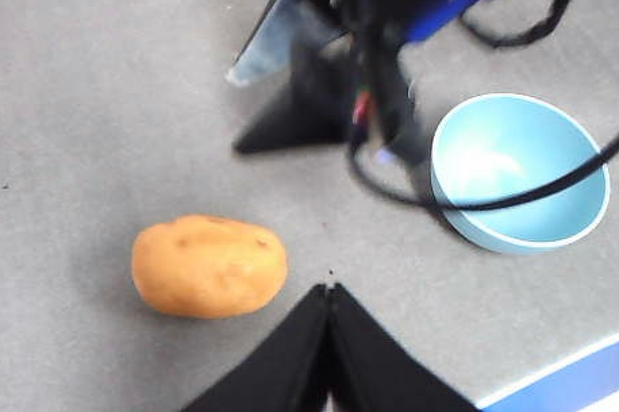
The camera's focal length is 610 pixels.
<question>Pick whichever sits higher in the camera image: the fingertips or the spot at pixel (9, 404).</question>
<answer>The fingertips.</answer>
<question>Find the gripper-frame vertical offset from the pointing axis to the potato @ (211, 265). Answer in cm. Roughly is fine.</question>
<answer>Down: 10 centimeters.</answer>
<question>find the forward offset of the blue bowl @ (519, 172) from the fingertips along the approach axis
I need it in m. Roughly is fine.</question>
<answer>0.33 meters.</answer>
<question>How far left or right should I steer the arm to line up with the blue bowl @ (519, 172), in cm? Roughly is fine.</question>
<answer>Right: 14 centimeters.</answer>
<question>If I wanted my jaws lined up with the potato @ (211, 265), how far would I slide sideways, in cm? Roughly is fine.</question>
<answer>Left: 7 centimeters.</answer>
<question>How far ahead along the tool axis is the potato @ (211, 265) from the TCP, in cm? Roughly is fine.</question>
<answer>21 centimeters.</answer>
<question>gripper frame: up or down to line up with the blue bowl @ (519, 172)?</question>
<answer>Down.</answer>
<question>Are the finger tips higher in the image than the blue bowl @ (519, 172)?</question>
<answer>No.</answer>
